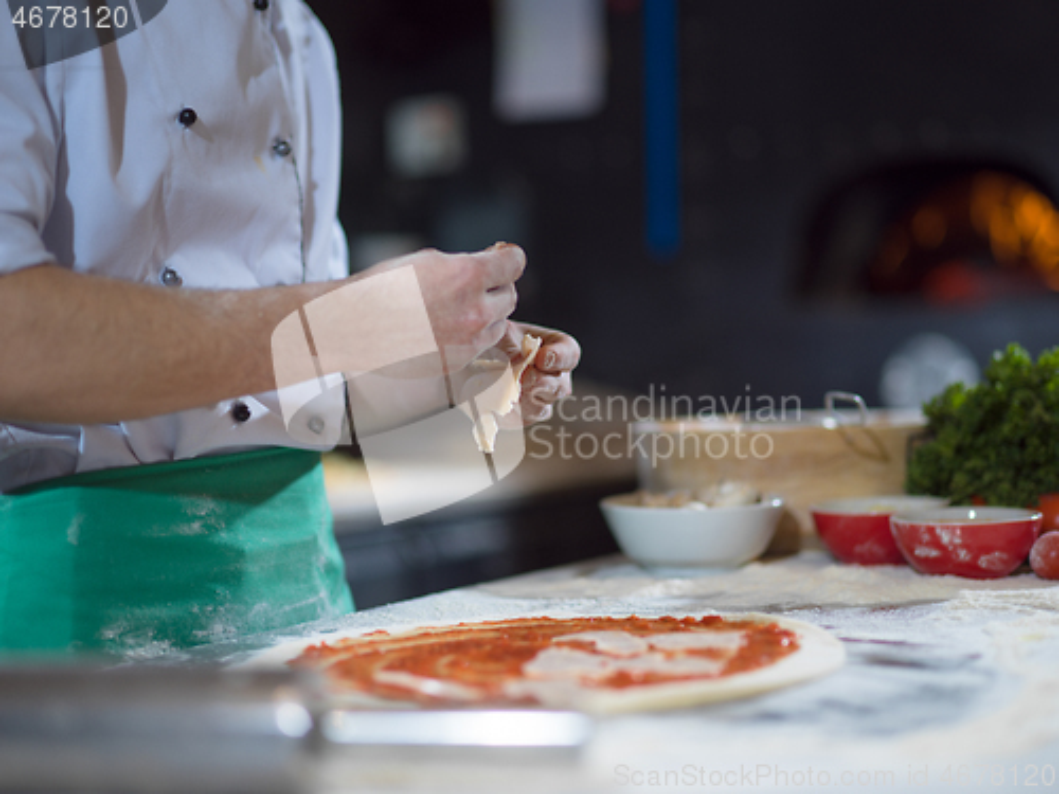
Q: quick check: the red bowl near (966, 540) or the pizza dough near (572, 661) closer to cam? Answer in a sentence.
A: That's the pizza dough.
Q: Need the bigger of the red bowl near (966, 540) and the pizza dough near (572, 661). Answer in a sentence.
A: bigger is the pizza dough
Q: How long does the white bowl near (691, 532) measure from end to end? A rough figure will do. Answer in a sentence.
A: I'd put the white bowl near (691, 532) at 13 centimetres.
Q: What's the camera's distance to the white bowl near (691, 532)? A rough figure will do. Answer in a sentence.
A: Its depth is about 121 centimetres.
